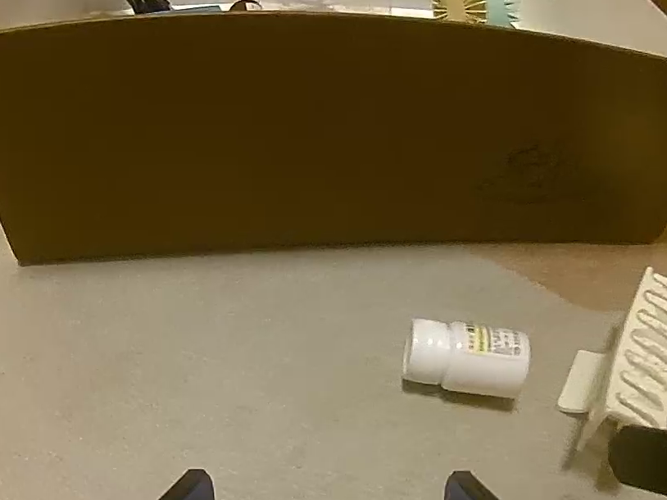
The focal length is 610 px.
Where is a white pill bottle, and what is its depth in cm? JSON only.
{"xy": [475, 359], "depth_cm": 23.0}
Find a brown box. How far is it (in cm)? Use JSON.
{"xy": [120, 134], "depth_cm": 20.5}
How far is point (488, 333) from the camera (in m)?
0.23
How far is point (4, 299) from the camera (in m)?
0.25
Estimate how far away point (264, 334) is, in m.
0.26
